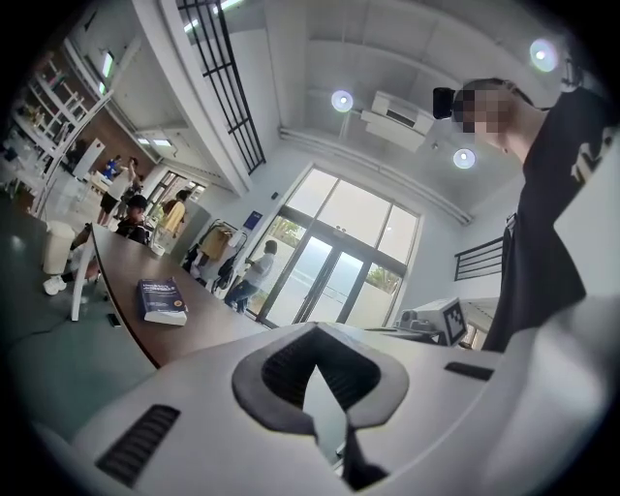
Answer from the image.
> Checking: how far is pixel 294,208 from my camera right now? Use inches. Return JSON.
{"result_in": 143}
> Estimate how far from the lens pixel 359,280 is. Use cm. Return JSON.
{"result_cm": 320}
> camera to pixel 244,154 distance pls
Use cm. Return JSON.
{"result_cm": 305}
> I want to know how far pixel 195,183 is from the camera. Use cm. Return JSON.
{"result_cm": 398}
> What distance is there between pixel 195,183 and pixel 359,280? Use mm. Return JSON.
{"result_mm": 5945}
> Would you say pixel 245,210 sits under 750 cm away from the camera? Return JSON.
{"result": true}
